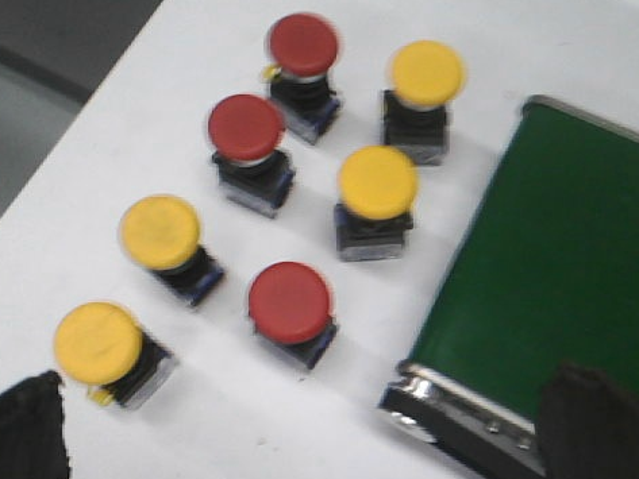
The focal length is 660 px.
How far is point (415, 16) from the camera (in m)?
0.43
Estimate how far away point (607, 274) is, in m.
0.30
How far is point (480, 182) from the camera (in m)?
0.39
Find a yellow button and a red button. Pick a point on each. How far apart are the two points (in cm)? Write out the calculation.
Yellow button: at (377, 176), depth ≈ 31.1 cm
Red button: at (291, 297), depth ≈ 29.2 cm
Difference in the image plane ≈ 6.9 cm
Depth difference = 31.1 − 29.2 = 1.9 cm
Straight-line distance = √(difference in the image plane² + depth difference²) = √(6.9² + 1.9²) = 7.2 cm
